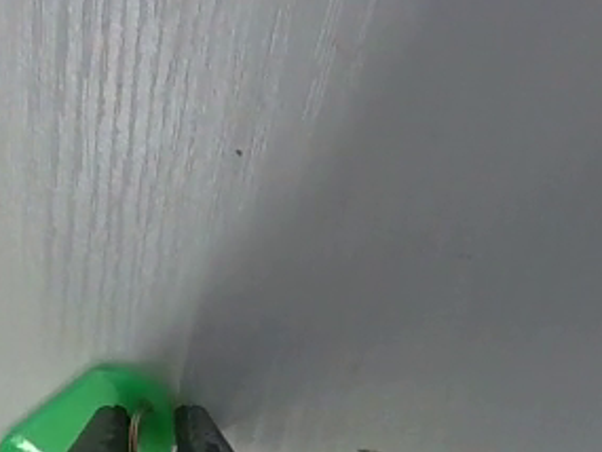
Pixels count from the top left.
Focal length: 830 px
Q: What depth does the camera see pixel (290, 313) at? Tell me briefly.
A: Approximately 14 centimeters.
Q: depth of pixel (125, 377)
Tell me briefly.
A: I'd estimate 15 centimeters.
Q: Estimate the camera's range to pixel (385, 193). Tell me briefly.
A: Depth: 12 centimeters.
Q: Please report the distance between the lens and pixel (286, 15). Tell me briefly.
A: That's 11 centimeters.
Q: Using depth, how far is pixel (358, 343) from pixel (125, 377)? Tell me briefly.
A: About 4 centimeters, straight-line.
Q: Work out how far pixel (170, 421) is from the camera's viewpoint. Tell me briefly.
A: Estimated at 15 centimeters.
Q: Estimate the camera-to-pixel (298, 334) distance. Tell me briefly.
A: About 14 centimeters.
